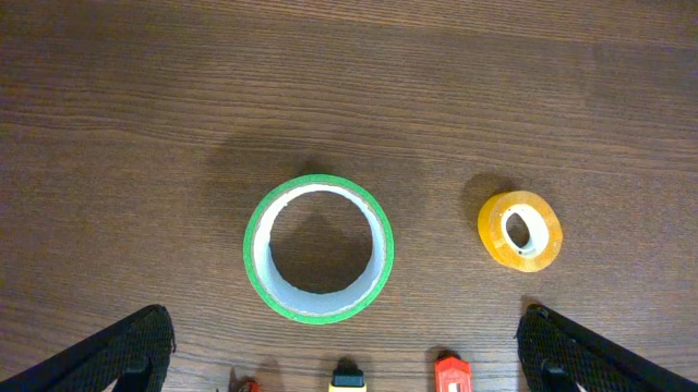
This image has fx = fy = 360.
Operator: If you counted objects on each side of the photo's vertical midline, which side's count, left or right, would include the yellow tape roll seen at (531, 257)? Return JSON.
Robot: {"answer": "right"}
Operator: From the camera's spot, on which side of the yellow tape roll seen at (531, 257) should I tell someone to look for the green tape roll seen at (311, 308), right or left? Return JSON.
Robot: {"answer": "left"}
